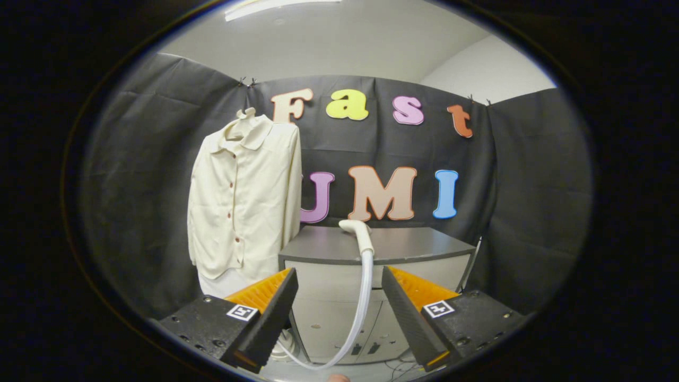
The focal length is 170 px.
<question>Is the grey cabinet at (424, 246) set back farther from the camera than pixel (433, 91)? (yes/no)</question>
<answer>No.</answer>
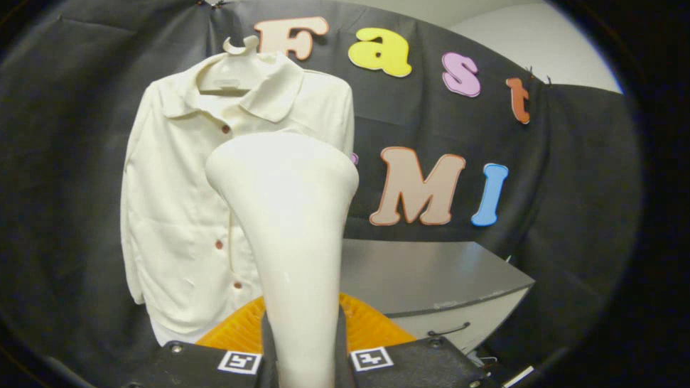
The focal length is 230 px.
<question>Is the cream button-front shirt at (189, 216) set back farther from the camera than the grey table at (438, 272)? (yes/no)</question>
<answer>No.</answer>
